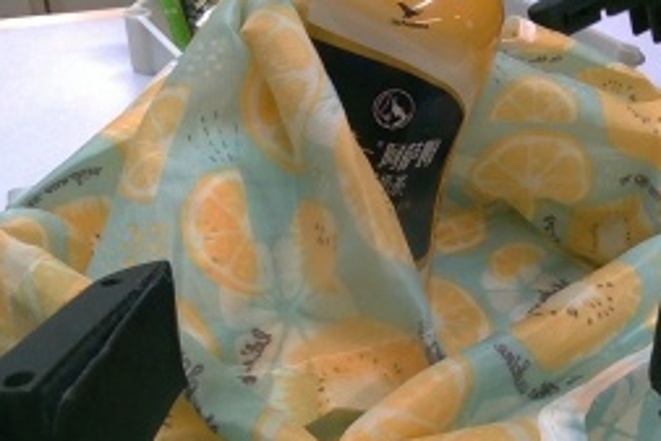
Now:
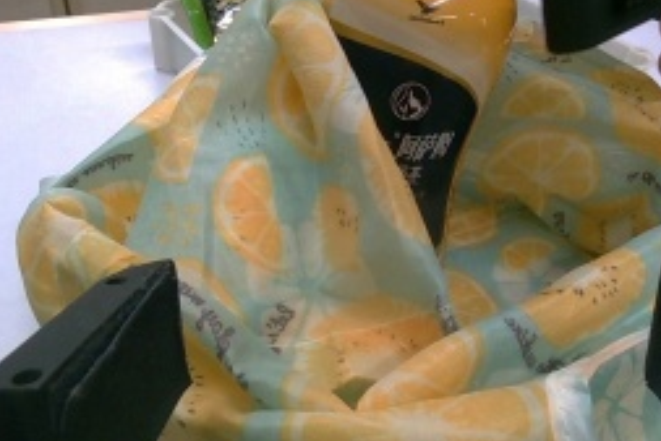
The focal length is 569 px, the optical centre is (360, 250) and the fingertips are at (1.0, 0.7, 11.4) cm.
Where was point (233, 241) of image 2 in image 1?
[205, 263]
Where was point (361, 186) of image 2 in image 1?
[339, 203]
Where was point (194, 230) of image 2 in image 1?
[162, 253]
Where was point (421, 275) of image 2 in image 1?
[403, 299]
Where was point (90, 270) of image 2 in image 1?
[45, 303]
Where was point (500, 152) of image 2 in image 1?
[489, 157]
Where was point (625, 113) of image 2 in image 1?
[618, 115]
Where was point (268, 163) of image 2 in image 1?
[242, 178]
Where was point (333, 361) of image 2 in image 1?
[312, 390]
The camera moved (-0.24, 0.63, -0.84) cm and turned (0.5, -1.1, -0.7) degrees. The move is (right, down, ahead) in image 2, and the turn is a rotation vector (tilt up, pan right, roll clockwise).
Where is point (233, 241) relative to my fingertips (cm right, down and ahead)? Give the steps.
Same point in image 1: (205, 263)
Lens distortion: small
Without the rotation = (205, 263) rotated by (-0.5, 1.1, 0.7) degrees = (216, 266)
Parallax in y = 266 − 241 = 25 px
Pixels from centre = 266 − 250 = 16 px
Depth = (focal length × move down − pixels from centre × move ahead) / parallax = (569 × 0.63 − 16 × (-0.84)) / 25 = (358.47 − (-13.44)) / 25 = 371.91 / 25 = 14.9 cm
Right of the camera = (x − centre x) × depth / focal length = (233 − 360) × 14.9 / 569 = -3.3 cm
Down from the camera = (y − centre y) × depth / focal length = (241 − 250) × 14.9 / 569 = -0.2 cm
Offset = (right, down, depth) − fingertips = (-3.3, -0.2, 14.9) − (1.0, 0.7, 11.4) = (-4.3, -0.9, 3.5) cm
Between the fingers? no
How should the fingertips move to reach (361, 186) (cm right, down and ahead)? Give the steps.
Same point in image 1: (339, 203)
Lens distortion: small
Without the rotation = (339, 203) rotated by (-0.5, 1.1, 0.7) degrees = (350, 208)
Parallax in y = 208 − 186 = 22 px
Pixels from centre = 208 − 250 = -42 px
Depth = (focal length × move down − pixels from centre × move ahead) / parallax = (569 × 0.63 − (-42) × (-0.84)) / 22 = (358.47 − 35.28) / 22 = 323.19 / 22 = 14.7 cm
Right of the camera = (x − centre x) × depth / focal length = (361 − 360) × 14.7 / 569 = 0.0 cm
Down from the camera = (y − centre y) × depth / focal length = (186 − 250) × 14.7 / 569 = -1.7 cm
Offset = (right, down, depth) − fingertips = (0.0, -1.7, 14.7) − (1.0, 0.7, 11.4) = (-1.0, -2.4, 3.3) cm
Between the fingers? no
